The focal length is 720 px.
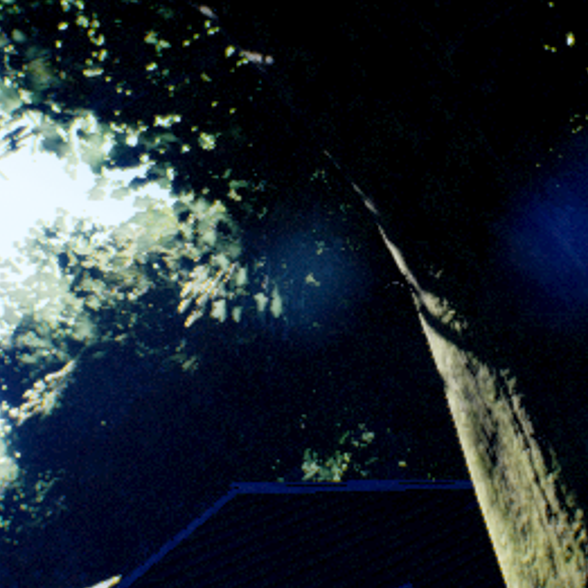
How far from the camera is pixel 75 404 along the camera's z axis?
28099 millimetres

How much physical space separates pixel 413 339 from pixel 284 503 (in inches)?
452

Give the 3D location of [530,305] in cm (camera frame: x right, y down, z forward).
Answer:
(255, 11, 741)

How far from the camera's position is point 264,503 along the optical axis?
15649 millimetres

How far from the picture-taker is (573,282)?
7650 millimetres

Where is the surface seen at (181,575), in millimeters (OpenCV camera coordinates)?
(-1958, 5244, 14532)

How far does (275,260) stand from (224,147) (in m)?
3.23

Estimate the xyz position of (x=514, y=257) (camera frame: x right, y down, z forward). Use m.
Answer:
(2.46, -0.41, 7.67)

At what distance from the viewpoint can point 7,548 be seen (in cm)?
3035

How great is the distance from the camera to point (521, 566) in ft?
24.8

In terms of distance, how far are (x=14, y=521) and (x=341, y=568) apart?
17.5 meters

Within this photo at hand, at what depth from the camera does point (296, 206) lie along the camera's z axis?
17489 millimetres

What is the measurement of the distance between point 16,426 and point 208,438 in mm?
6640

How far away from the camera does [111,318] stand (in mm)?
30318

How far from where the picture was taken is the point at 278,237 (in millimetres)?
17884

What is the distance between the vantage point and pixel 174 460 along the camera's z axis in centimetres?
3050
